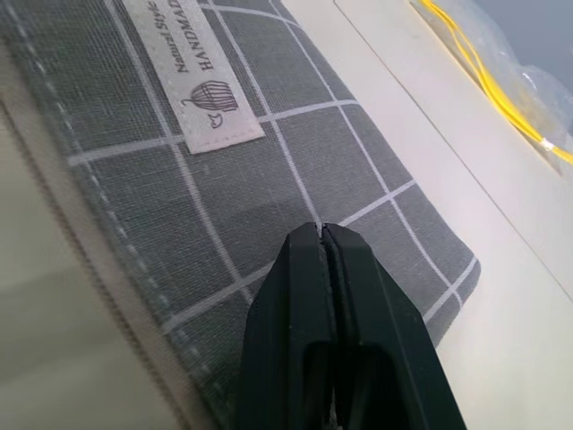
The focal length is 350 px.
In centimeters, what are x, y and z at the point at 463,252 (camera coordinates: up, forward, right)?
(-1.6, 15.4, 8.0)

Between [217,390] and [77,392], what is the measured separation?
0.091 ft

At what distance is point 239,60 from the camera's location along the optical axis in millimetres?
115

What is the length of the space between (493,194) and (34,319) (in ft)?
0.942

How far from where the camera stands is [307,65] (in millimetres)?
139

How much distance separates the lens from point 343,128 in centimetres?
13.5

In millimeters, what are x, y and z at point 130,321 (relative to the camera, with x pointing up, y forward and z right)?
(-22, 72, -31)

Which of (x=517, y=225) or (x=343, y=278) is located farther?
(x=517, y=225)

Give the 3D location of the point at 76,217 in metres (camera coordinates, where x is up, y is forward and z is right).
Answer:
(-0.001, 0.074, -0.043)

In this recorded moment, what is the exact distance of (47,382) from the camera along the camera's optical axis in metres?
0.069

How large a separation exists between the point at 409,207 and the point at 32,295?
0.124 metres

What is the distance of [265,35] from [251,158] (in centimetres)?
5.7

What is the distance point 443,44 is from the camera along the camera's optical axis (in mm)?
383

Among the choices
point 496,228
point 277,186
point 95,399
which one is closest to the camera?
point 95,399

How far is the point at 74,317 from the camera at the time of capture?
0.073 m

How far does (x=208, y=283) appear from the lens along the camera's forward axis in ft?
0.269

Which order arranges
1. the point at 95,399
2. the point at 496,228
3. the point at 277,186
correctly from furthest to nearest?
the point at 496,228 > the point at 277,186 > the point at 95,399

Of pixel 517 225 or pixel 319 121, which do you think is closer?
pixel 319 121

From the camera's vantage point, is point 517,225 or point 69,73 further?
point 517,225

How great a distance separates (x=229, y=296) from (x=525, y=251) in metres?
0.244

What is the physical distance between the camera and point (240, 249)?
9.1 centimetres

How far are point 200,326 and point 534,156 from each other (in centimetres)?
42.6

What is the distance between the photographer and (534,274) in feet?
0.766
